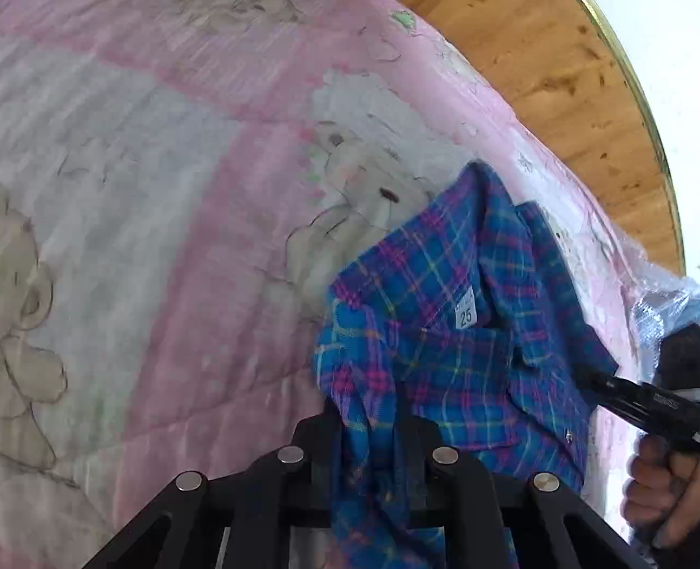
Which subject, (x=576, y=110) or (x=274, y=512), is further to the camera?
(x=576, y=110)

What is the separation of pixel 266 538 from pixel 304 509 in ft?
0.047

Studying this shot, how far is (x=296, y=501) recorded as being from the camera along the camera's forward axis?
65 millimetres

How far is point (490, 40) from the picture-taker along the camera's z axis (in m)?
0.334

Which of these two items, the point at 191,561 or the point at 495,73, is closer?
the point at 191,561

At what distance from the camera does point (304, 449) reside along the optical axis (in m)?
0.081

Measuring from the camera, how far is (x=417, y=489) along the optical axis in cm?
6.7

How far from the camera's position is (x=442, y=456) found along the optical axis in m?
0.075

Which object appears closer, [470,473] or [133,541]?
[133,541]

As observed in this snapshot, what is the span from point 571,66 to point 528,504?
528mm

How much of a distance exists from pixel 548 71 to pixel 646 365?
2.740ft

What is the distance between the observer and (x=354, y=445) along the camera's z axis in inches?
3.71

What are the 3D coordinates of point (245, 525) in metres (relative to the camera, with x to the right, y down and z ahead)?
(-0.022, 0.049, 0.053)

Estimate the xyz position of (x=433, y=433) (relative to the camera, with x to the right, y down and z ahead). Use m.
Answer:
(0.024, 0.043, 0.087)

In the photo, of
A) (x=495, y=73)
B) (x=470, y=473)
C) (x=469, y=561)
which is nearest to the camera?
(x=469, y=561)

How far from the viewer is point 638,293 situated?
64.0 cm

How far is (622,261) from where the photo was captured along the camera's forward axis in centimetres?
60.2

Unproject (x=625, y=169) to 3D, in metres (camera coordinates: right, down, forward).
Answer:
(0.503, -0.223, 0.432)

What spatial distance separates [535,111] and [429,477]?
540mm

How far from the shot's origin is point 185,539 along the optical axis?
0.047 metres

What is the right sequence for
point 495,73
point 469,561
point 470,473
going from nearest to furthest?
point 469,561
point 470,473
point 495,73

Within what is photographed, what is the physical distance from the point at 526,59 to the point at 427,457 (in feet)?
1.652
